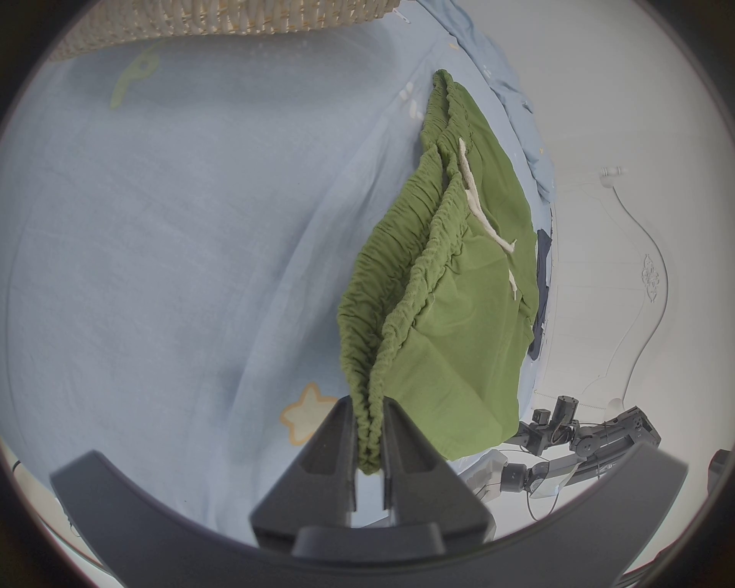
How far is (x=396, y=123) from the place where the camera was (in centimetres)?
11.9

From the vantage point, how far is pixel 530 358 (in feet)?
1.696

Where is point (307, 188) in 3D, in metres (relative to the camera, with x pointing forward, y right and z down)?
(0.087, -0.029, -0.051)

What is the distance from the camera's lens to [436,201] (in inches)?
4.31

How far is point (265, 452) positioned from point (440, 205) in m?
0.166

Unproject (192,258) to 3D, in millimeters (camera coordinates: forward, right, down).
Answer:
(61, -68, -14)

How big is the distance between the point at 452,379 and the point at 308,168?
0.509 ft

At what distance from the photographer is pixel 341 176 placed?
0.097 m

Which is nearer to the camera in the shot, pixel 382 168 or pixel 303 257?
pixel 303 257

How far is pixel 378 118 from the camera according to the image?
0.109 m

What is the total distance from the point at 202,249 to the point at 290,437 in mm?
100

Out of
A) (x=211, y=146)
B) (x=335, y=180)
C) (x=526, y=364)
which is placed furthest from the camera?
(x=526, y=364)

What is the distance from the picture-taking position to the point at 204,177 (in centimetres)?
6.0

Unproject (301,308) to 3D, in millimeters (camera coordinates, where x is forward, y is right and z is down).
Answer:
(90, -31, 6)

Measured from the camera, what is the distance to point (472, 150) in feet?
0.459

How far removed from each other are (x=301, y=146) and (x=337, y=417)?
124mm

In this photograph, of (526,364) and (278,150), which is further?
(526,364)

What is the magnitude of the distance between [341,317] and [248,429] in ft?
0.235

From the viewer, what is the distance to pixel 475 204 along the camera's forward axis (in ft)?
0.451

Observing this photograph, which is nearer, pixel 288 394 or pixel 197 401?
pixel 197 401

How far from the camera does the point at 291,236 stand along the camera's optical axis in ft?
0.280

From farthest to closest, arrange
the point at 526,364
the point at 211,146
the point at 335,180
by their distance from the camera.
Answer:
1. the point at 526,364
2. the point at 335,180
3. the point at 211,146

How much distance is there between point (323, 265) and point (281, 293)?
0.081ft
